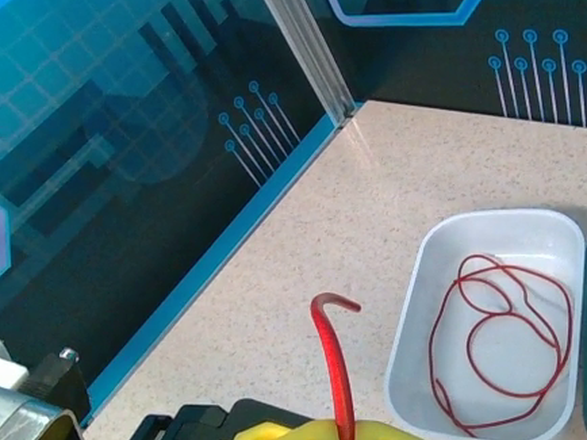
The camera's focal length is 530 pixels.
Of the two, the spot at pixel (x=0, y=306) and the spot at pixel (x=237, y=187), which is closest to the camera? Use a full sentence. From the camera's viewpoint, the closer of the spot at pixel (x=0, y=306) and the spot at pixel (x=237, y=187) is the spot at pixel (x=0, y=306).
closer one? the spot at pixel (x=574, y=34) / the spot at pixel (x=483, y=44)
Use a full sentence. Of the spot at pixel (x=574, y=34) and the spot at pixel (x=483, y=44), the camera is closer to the spot at pixel (x=574, y=34).
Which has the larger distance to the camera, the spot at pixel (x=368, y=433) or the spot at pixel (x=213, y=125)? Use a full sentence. Between the spot at pixel (x=213, y=125) and the spot at pixel (x=368, y=433), the one that lies farther from the camera is the spot at pixel (x=213, y=125).
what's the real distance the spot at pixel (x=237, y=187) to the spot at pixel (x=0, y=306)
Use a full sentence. Taking depth into account, the spot at pixel (x=237, y=187) and the spot at pixel (x=0, y=306) are 14.6 in apart.
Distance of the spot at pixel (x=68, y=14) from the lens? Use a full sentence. From the lens, the spot at pixel (x=68, y=14) is about 26.1 in away.
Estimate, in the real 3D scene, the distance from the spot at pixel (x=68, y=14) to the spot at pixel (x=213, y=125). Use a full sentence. Taking depth into account, the spot at pixel (x=68, y=14) and the spot at pixel (x=213, y=125) are 9.3 in apart.
